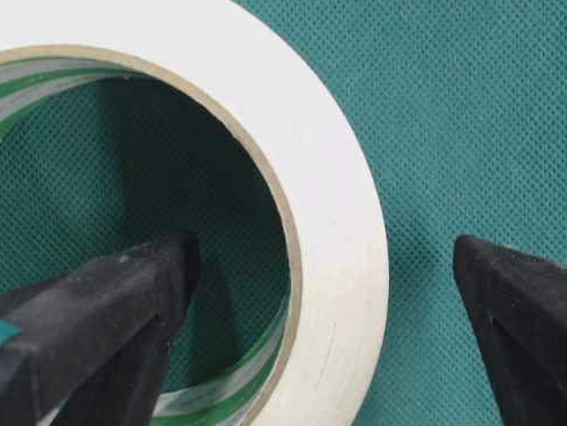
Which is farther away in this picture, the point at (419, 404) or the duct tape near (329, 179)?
The point at (419, 404) is farther.
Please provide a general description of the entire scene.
A roll of white tape lies on a teal surface with a fine dotted texture, and its inner core bears green and white stripes. Two dark gripper fingers extend into view from the lower corners, with one over the opening of the roll and the other outside it.
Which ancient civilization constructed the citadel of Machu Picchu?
The citadel of Machu Picchu was constructed by the Inca civilization.
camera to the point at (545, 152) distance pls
About 17.9 cm.
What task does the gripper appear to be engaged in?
Grasping a roll of tape
